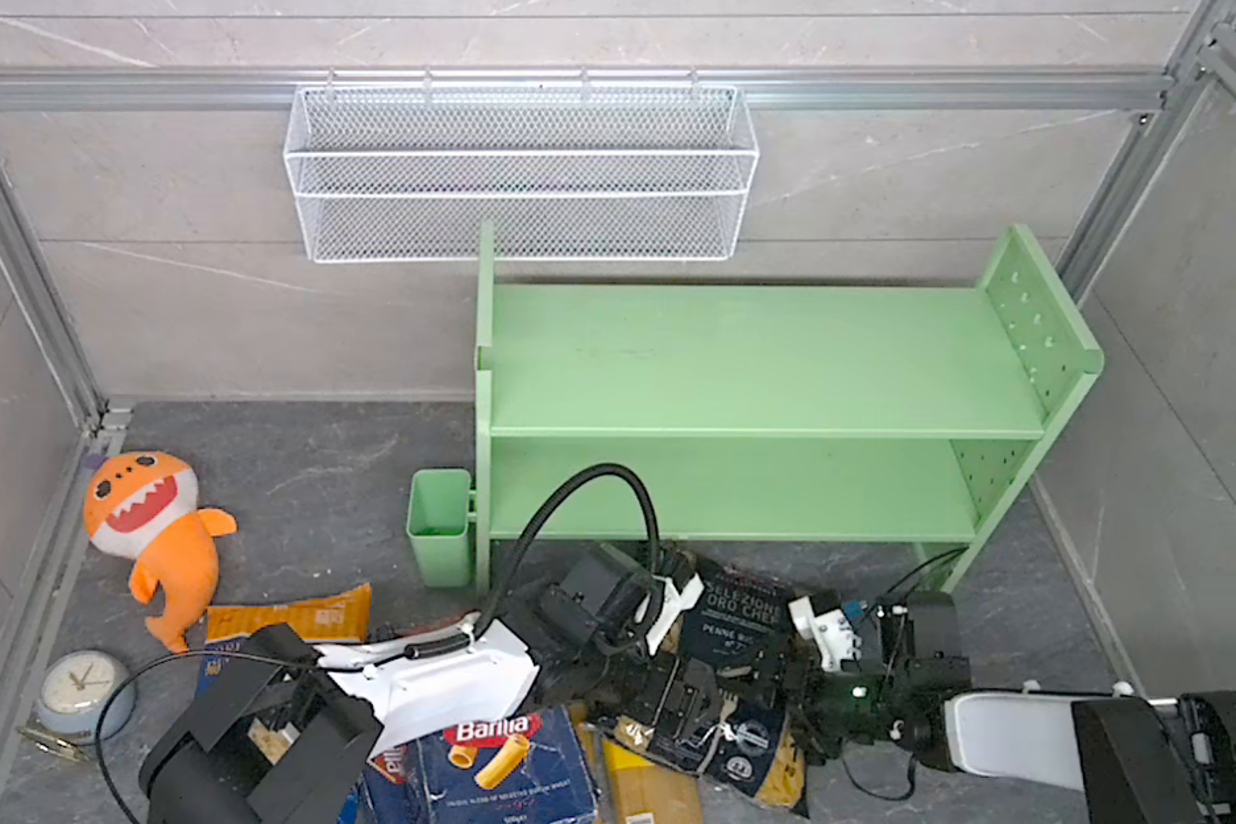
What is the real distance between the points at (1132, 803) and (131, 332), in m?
1.105
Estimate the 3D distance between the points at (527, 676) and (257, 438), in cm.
65.6
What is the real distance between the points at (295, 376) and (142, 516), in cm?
30.7
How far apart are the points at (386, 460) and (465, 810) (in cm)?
49.6
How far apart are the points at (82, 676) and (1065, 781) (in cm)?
83.3
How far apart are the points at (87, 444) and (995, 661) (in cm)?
111.3
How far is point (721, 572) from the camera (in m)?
0.980
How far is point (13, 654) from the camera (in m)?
1.056
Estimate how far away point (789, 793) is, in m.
0.867
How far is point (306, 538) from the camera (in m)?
1.100
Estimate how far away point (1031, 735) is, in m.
0.613
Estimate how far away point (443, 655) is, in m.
0.611
